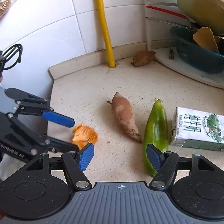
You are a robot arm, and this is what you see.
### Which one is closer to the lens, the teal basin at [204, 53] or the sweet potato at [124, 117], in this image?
The sweet potato is nearer the lens.

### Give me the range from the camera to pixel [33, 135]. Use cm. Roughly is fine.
Depth: 11 centimetres.

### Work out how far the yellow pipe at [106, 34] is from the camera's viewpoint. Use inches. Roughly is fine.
Looks like 11 inches.

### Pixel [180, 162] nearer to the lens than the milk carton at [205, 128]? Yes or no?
yes

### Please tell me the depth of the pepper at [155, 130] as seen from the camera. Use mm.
170 millimetres or so.

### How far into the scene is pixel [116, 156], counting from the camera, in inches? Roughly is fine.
7 inches from the camera.

